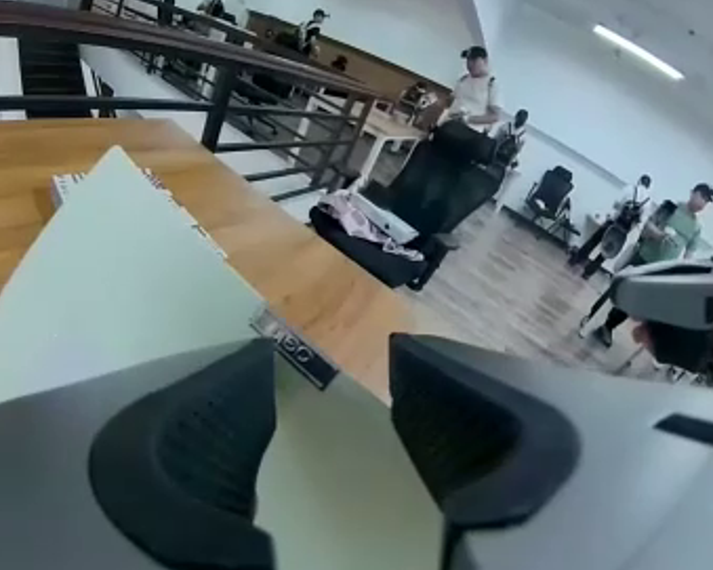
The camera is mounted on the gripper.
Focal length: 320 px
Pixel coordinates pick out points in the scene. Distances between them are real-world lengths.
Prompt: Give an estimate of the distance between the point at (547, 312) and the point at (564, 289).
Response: I get 98 cm.

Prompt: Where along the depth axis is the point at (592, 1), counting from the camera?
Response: 259 cm.

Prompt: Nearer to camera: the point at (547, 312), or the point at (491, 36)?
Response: The point at (547, 312), I think.

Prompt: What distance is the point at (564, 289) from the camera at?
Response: 350 cm or so.

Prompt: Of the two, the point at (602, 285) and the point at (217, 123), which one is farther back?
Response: That's the point at (602, 285).

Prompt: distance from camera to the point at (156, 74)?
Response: It's about 290 cm away.

